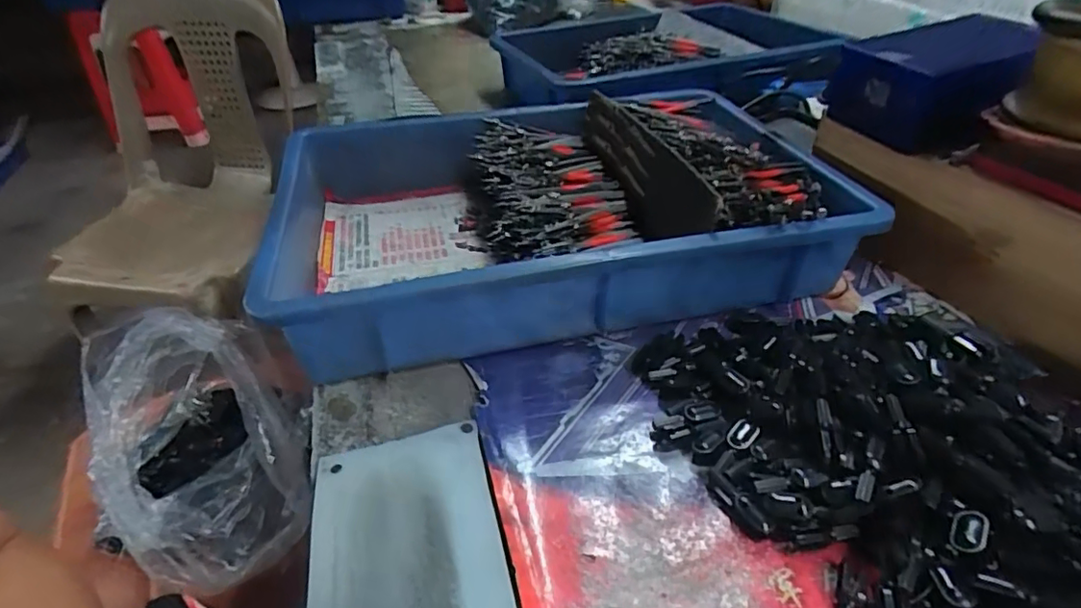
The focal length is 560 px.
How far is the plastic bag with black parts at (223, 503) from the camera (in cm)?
46.0
